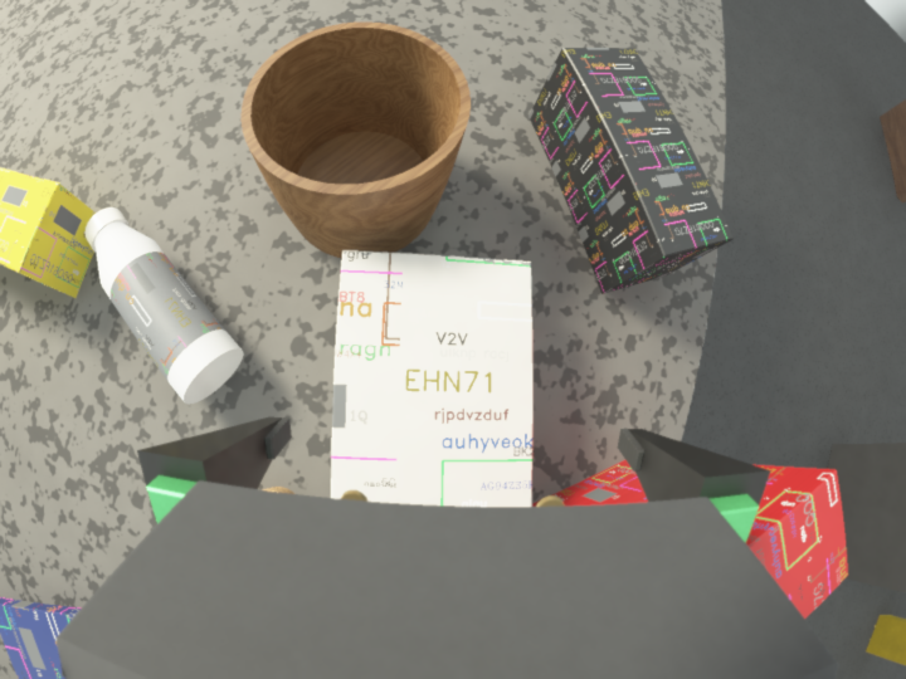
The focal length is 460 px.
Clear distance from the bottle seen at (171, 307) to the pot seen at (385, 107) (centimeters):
7.1 centimetres
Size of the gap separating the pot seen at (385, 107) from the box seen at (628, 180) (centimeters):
8.1 centimetres
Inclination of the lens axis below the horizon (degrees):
77 deg
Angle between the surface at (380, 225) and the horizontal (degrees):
88 deg
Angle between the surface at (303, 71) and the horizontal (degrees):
89 deg
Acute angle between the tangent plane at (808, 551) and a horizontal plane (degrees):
0 deg
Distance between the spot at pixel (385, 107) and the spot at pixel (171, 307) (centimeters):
17.9 centimetres
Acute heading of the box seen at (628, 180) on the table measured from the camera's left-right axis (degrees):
73 deg
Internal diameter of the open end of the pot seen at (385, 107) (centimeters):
10.1 centimetres
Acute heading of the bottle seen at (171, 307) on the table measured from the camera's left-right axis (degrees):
44 deg
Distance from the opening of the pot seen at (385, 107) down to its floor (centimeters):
9.4 centimetres
